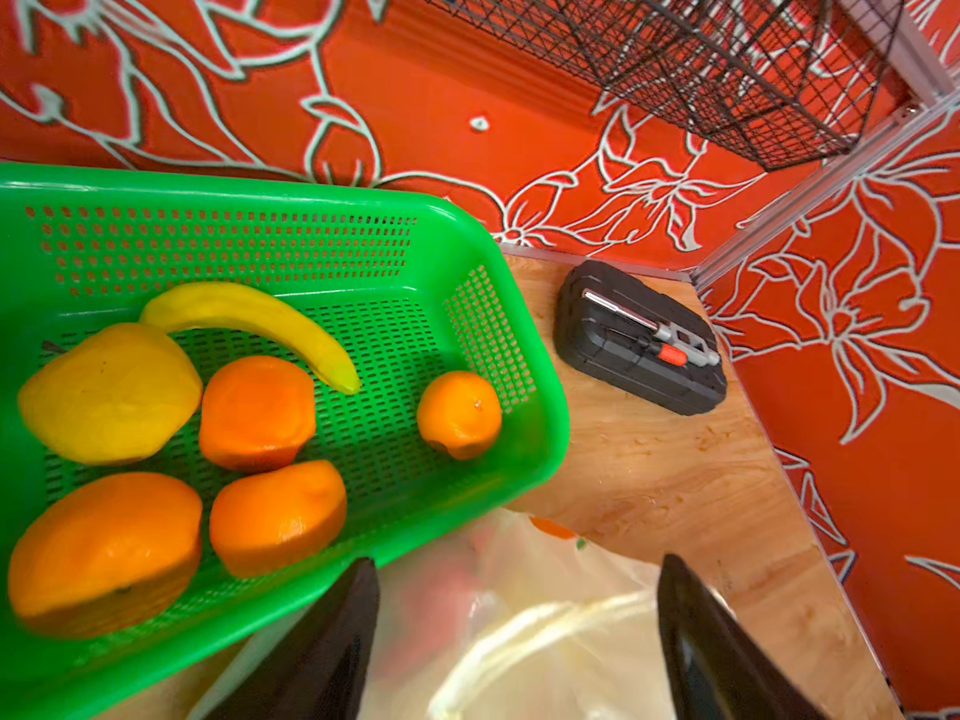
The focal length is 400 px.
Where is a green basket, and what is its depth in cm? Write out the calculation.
Position in the image: (56, 246)
Edges: (249, 180), (249, 633)
Apparent size = 633 - 180 = 453 px
Real size ≈ 26.6 cm
Distance = focal length × real size / apparent size = 400 × 26.6 / 453 = 23.5 cm
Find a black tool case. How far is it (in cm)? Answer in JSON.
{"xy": [603, 343], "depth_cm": 46.6}
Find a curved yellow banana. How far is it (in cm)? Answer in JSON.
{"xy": [191, 306], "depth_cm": 29.6}
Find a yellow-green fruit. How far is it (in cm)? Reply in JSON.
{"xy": [111, 398], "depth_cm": 21.8}
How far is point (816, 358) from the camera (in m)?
0.681
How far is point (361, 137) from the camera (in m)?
0.396
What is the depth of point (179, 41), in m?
0.297
